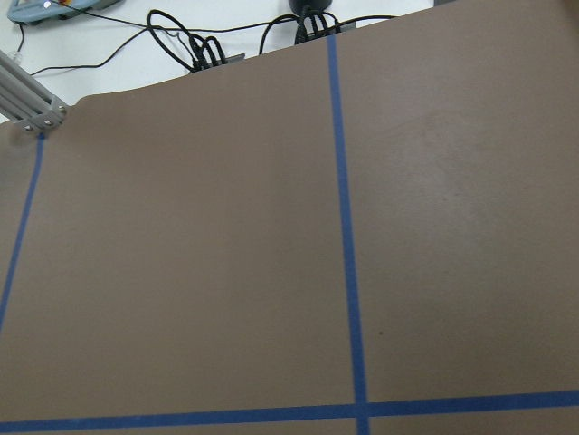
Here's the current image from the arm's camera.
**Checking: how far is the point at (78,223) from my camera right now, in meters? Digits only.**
0.489

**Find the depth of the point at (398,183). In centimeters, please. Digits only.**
39.2

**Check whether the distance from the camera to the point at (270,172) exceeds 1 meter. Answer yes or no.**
No

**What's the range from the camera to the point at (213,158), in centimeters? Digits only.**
46.8

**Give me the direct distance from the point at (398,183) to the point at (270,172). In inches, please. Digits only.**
5.2

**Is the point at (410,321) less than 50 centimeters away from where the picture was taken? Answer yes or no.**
Yes

